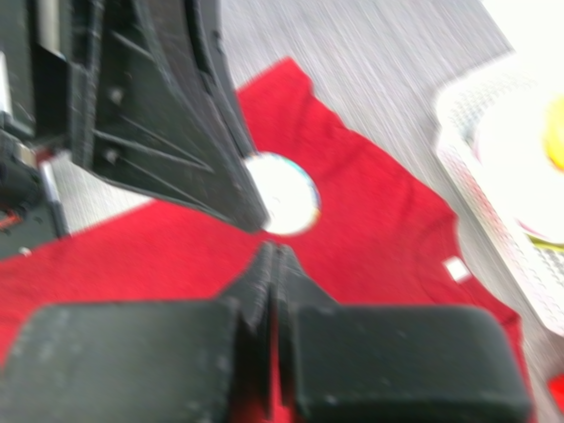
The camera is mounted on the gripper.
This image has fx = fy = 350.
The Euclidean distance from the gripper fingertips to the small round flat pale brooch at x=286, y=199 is 2.4 centimetres.
